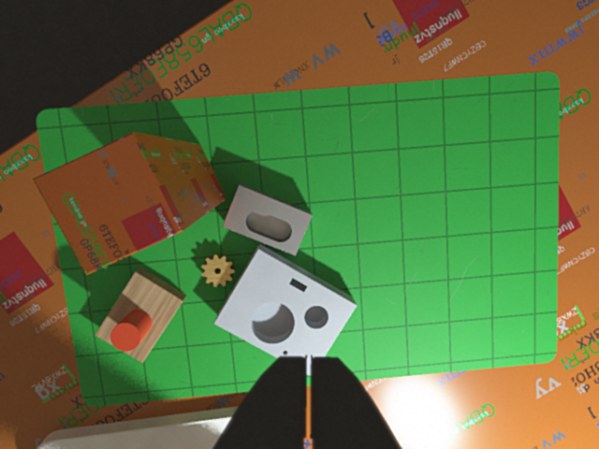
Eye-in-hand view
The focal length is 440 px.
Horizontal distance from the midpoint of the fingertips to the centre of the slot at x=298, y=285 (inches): 2.1 inches
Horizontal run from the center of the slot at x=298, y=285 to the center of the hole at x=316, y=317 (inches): 1.4 inches
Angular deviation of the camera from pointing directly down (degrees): 9°
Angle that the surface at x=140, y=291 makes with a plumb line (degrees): 90°
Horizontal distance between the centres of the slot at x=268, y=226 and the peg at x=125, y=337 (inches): 6.1 inches
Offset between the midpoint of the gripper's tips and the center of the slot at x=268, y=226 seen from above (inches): 0.8 inches
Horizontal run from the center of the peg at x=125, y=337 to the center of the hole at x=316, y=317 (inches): 6.7 inches
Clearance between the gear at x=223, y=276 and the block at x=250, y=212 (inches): 1.1 inches
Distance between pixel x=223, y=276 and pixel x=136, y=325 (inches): 3.4 inches
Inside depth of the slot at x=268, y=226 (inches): 0.7 inches
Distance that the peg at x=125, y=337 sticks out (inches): 1.4 inches
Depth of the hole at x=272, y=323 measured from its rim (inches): 0.7 inches
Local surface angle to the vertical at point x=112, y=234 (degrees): 90°
